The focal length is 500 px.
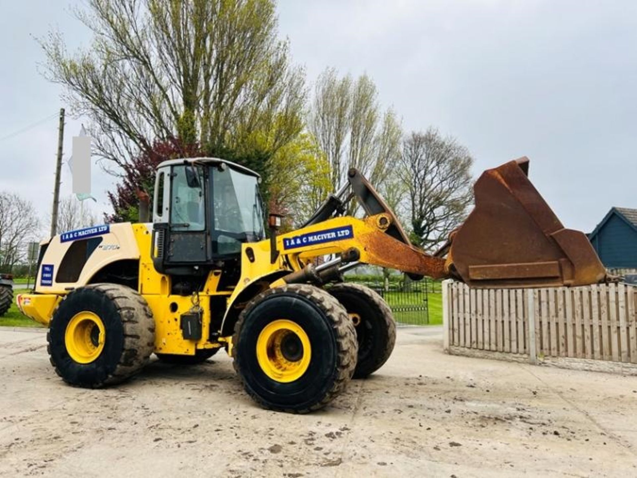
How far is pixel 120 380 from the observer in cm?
584

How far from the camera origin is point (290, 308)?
15.9ft

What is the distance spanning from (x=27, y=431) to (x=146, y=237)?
9.44ft

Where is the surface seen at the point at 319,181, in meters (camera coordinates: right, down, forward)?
(0.04, -2.97, 25.78)

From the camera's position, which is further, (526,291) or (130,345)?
(526,291)

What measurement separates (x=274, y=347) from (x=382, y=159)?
1034 inches

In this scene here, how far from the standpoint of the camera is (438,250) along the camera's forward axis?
532 cm

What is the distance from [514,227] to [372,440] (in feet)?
7.42

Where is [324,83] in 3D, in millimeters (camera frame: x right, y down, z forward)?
(361, -9302, 29703)

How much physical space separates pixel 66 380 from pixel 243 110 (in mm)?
13703

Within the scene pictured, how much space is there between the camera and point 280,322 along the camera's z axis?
4.92m

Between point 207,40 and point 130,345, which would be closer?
point 130,345

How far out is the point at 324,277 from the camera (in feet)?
17.8

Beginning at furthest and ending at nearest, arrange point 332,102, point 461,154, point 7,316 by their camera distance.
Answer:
point 461,154 > point 332,102 > point 7,316

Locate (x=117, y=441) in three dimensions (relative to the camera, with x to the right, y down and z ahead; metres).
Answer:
(-1.62, 1.63, 3.98)

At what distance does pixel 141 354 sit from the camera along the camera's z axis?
5.78 meters

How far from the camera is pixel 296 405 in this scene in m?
4.69

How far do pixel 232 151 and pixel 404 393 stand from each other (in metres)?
13.1

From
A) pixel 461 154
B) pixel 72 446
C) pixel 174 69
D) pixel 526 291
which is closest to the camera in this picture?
pixel 72 446

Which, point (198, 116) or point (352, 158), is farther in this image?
point (352, 158)

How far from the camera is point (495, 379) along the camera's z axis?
22.9ft

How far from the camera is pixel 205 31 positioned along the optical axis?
687 inches

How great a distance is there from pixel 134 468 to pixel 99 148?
1670 cm
